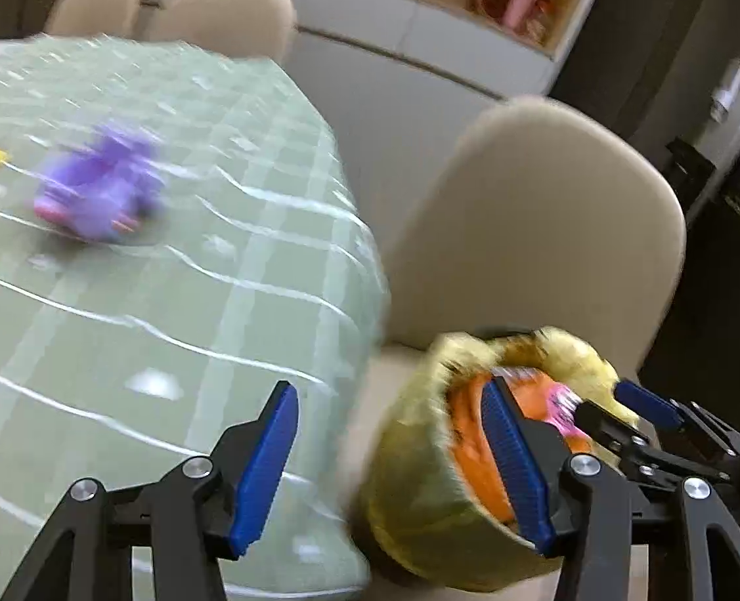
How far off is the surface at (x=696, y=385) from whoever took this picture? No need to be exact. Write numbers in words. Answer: One thousand two hundred sixty millimetres
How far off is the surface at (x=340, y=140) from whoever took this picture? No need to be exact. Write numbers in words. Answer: One thousand one hundred eighty-nine millimetres
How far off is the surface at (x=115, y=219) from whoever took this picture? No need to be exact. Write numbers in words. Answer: One hundred eighty-six millimetres
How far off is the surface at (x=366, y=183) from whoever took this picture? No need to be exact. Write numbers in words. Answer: One thousand two hundred eighty-two millimetres
